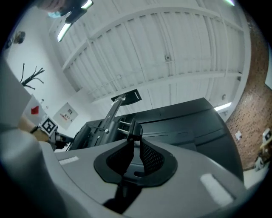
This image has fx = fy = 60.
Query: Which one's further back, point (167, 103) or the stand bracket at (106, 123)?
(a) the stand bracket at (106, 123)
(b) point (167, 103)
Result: (b)
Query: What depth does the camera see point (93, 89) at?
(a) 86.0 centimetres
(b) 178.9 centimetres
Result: (b)
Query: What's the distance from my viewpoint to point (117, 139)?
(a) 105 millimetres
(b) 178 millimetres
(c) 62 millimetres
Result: (b)
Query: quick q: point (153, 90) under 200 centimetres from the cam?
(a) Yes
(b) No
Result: (a)
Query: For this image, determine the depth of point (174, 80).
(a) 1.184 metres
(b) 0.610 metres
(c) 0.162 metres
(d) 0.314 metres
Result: (a)
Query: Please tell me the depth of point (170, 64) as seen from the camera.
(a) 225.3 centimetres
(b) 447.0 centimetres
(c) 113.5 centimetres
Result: (c)
